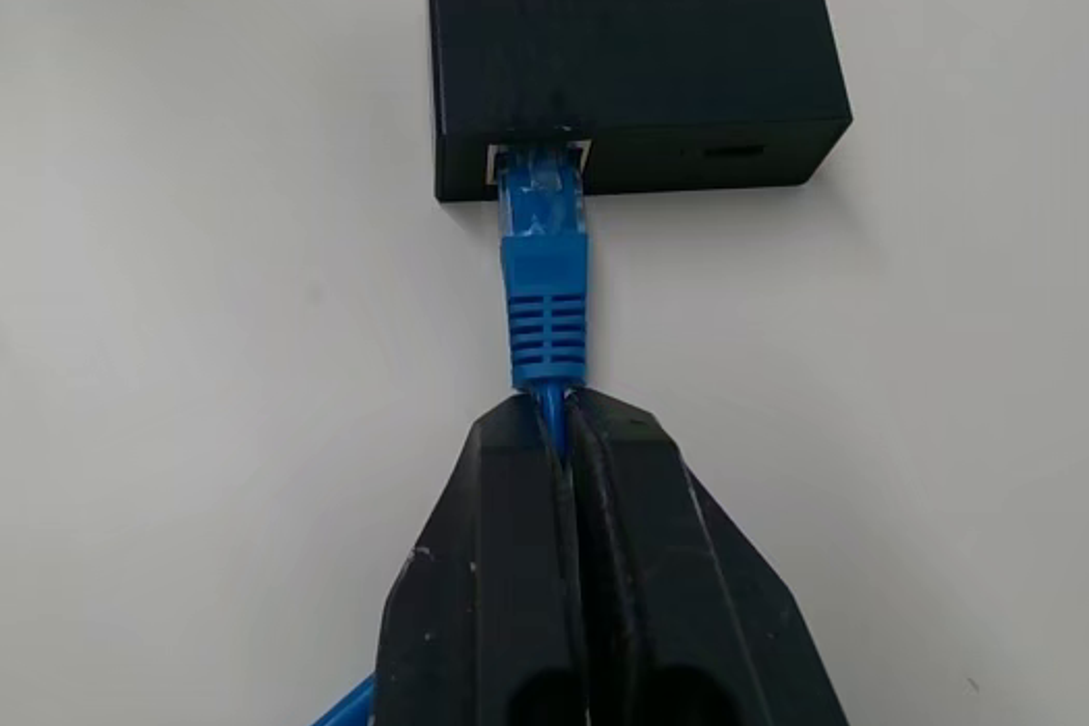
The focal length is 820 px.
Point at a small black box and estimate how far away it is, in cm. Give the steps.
Location: (635, 13)
Edges: (432, 38), (828, 21)
Apparent size = sqrt((828 - 432)^2 + (38 - 21)^2) = 396 px
True size: about 5.4 cm
Depth = focal length * true size / apparent size = 820 * 5.4 / 396 = 11.2 cm
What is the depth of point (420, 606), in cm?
6.5
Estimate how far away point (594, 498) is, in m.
0.07
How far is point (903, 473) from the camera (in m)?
0.12
